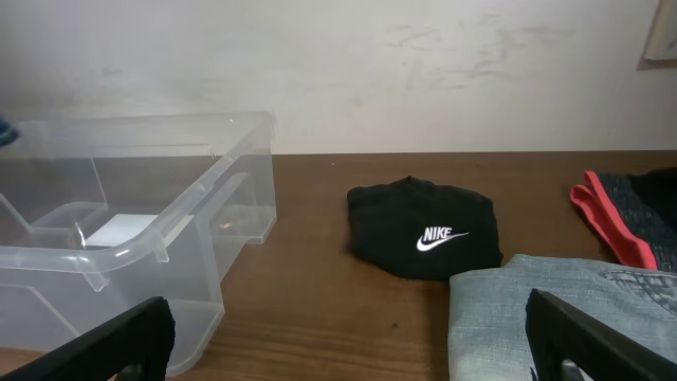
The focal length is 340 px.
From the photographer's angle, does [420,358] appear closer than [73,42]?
Yes

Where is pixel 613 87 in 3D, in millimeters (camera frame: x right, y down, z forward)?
(407, -149, 498)

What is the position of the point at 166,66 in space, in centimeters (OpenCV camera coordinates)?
(-29.6, -21.6, 59.7)

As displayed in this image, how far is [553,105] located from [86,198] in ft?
2.323

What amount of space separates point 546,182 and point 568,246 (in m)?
0.147

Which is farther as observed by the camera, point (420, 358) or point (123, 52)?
point (123, 52)

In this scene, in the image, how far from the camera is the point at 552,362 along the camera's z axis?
80 mm

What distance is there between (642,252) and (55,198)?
69.4 cm

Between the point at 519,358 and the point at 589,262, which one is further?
the point at 589,262

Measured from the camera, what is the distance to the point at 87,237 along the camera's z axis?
0.457 m

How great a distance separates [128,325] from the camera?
74 mm

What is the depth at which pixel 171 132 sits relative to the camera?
413mm

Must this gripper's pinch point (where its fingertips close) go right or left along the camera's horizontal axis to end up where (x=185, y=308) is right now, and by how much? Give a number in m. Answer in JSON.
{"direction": "left", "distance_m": 0.116}

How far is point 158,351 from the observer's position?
3.18 inches

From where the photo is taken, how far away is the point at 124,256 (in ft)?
0.607

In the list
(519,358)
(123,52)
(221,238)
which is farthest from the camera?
(123,52)

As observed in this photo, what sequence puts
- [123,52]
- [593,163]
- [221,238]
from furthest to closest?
[123,52] > [593,163] > [221,238]

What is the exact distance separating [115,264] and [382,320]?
215mm

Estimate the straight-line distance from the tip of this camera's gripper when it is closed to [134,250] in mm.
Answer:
147

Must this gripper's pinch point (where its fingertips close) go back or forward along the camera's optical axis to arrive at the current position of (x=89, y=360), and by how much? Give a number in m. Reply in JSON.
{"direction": "back", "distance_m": 0.030}

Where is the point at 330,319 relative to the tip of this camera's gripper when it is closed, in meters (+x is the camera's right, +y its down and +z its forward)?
(-0.004, 0.083, 0.215)

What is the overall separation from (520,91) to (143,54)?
628mm

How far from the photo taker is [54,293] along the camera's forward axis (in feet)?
0.715

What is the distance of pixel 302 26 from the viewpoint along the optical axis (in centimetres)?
52.5

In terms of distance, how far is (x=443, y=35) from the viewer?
0.498 meters

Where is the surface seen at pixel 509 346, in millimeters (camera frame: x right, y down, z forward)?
(114, 103, 223)
